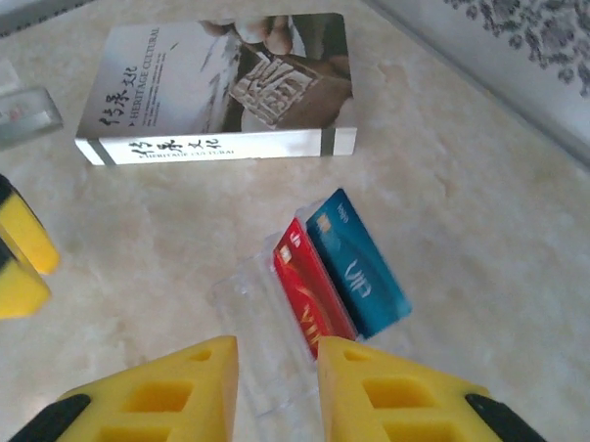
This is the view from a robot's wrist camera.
Straight-line range from the fingertips to the red card near (319, 309): fifteen centimetres.
From where the picture was taken, the blue card near (371, 294) is about twenty-two centimetres away.
